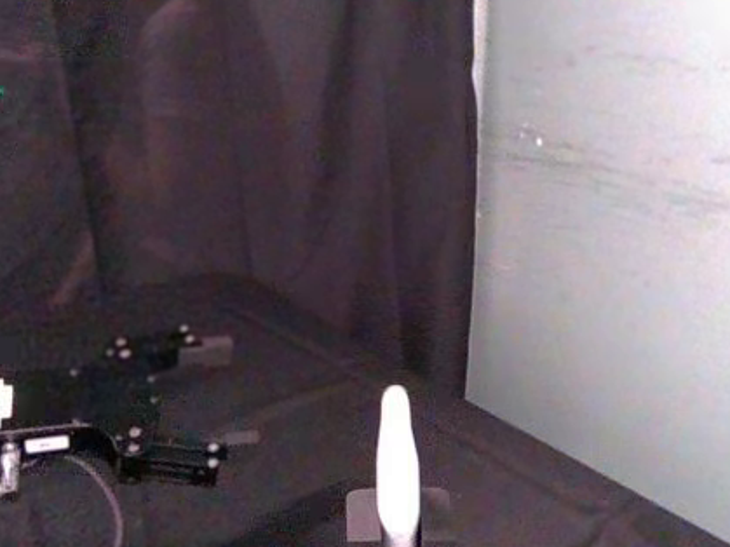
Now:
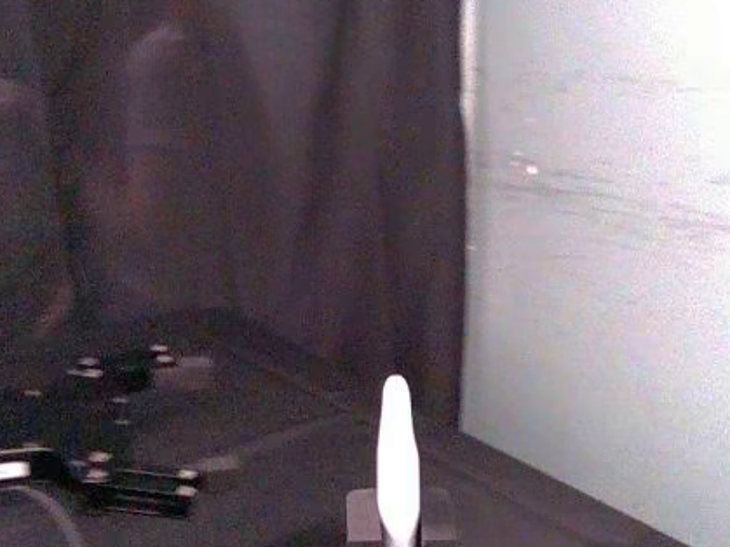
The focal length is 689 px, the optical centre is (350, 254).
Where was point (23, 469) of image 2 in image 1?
[67, 442]
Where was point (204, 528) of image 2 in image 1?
[228, 492]
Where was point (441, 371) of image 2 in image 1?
[448, 334]
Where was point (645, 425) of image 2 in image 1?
[641, 391]
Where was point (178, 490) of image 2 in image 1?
[206, 462]
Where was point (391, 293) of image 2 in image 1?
[400, 259]
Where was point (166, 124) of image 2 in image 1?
[182, 95]
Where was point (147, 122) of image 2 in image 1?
[164, 94]
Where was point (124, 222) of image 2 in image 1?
[143, 190]
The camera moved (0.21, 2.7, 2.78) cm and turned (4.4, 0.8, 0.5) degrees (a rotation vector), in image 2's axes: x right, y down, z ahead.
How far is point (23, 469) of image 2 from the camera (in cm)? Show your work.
Match in image 1: (67, 442)
Lens distortion: small
Without the rotation = (67, 442) rotated by (-4.4, -0.8, -0.5) degrees = (50, 504)
Shift in y = 504 − 469 = 35 px
Pixels from centre = 504 − 254 = 250 px
Depth = (focal length × move down − pixels from centre × move ahead) / shift = (689 × 2.7 − 250 × 2.78) / 35 = (1860.3 − 695) / 35 = 1165.3 / 35 = 33.3 cm
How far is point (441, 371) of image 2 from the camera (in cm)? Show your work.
Match in image 1: (448, 334)
Lens distortion: small
Without the rotation = (448, 334) rotated by (-4.4, -0.8, -0.5) degrees = (440, 387)
Shift in y = 387 − 371 = 16 px
Pixels from centre = 387 − 254 = 133 px
Depth = (focal length × move down − pixels from centre × move ahead) / shift = (689 × 2.7 − 133 × 2.78) / 16 = (1860.3 − 369.74) / 16 = 1490.56 / 16 = 93.2 cm
